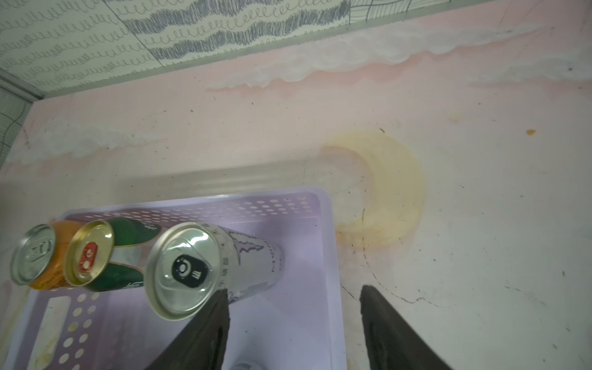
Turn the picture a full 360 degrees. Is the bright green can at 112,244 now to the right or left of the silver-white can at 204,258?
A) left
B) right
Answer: A
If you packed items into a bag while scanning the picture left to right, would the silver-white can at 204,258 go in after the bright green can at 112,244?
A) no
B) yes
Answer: B
